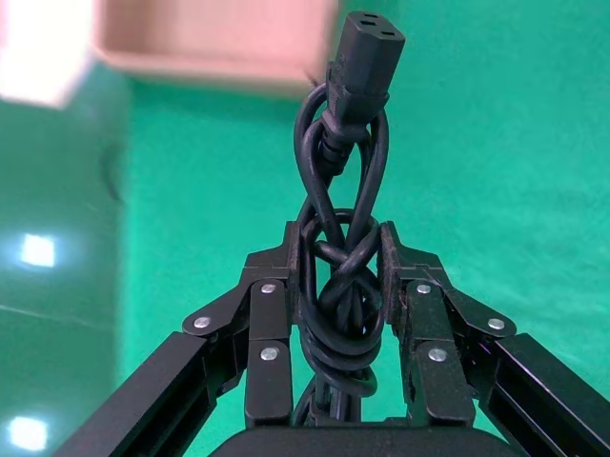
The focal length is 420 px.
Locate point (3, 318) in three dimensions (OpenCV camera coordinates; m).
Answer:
(-0.738, 0.221, 1.025)

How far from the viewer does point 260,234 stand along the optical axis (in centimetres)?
35.4

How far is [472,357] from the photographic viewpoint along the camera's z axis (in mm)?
111

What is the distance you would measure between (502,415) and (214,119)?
0.31 meters

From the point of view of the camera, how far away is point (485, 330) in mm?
106

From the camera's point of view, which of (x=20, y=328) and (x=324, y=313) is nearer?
(x=324, y=313)

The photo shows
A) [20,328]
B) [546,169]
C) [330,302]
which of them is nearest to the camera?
[330,302]

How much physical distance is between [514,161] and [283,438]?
294 mm

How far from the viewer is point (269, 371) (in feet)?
0.30

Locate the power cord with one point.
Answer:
(342,237)

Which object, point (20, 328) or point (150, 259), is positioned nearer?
point (150, 259)

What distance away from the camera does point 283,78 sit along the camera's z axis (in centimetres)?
31.8

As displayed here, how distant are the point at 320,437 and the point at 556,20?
33.4cm

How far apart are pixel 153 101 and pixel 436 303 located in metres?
0.33

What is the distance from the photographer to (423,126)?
0.32 meters

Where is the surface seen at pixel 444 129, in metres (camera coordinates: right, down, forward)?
(0.106, -0.075, 0.311)

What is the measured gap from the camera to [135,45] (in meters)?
0.35

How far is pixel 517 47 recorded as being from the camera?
295 mm
